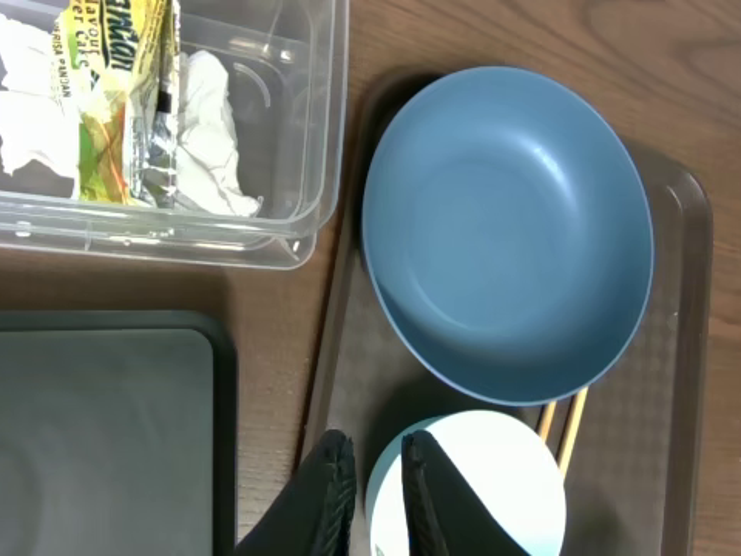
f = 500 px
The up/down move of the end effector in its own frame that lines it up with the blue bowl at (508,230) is 2.0 inches down.
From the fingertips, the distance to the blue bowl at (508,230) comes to 10.9 inches.
